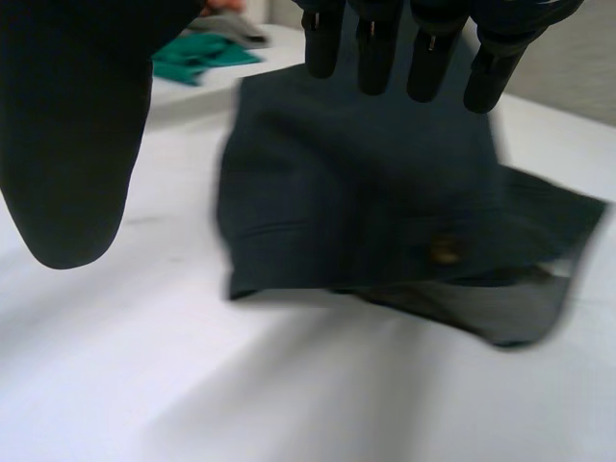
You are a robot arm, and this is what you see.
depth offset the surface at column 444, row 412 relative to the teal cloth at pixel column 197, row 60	-374 mm
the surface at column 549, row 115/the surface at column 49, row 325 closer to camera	the surface at column 49, row 325
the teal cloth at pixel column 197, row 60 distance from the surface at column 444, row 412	570 mm
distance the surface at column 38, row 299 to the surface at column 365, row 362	207 mm
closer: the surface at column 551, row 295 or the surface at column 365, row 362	the surface at column 365, row 362
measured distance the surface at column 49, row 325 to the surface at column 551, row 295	333 mm
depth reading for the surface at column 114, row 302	241 mm
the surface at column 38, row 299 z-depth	238 mm
